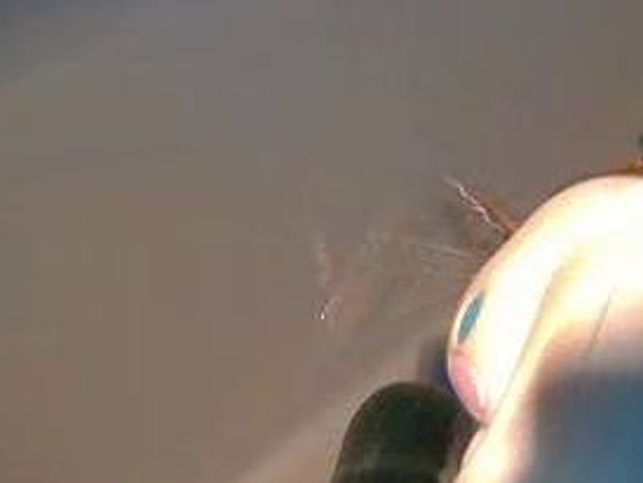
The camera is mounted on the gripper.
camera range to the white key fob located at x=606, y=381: 6.6 centimetres
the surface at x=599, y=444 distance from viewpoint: 6.5 centimetres
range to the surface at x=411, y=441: 8.1 centimetres
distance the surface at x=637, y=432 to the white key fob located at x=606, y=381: 0.4 centimetres
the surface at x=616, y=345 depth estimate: 6.7 centimetres
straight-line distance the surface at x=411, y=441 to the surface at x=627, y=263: 2.5 centimetres
